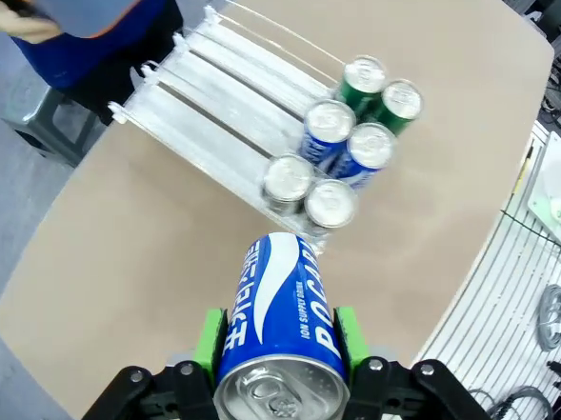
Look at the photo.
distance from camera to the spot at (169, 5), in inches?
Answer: Depth: 24.3 in.
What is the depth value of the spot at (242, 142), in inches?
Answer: Its depth is about 19.3 in.
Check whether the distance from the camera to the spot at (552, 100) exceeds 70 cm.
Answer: yes
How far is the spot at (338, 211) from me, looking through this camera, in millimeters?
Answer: It's roughly 357 mm from the lens.
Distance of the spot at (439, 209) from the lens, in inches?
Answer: It's roughly 19.3 in from the lens.
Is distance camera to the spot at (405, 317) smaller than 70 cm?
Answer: yes
